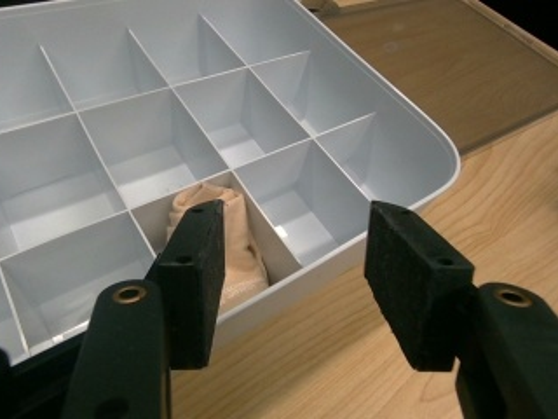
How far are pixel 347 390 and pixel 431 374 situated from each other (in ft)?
0.18

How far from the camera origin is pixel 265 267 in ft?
0.73

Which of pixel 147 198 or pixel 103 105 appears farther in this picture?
pixel 147 198

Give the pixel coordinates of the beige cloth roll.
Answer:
[227, 236]

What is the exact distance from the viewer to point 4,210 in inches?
9.09

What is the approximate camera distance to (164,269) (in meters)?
0.07

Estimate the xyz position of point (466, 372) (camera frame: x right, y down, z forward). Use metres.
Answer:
(0.035, 0.030, 0.071)

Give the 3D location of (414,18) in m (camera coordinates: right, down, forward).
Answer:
(0.171, -0.243, 0.488)

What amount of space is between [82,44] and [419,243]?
286mm

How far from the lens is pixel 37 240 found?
0.744 feet

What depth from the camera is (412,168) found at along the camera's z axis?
10.20 inches

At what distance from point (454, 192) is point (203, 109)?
216 mm

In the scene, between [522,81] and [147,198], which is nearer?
[147,198]

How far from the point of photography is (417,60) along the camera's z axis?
43.1 centimetres

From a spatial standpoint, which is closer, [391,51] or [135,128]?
[135,128]

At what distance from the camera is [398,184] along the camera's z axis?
0.27 meters

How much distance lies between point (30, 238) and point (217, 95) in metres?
0.16

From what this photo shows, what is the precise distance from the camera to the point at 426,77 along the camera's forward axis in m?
0.41
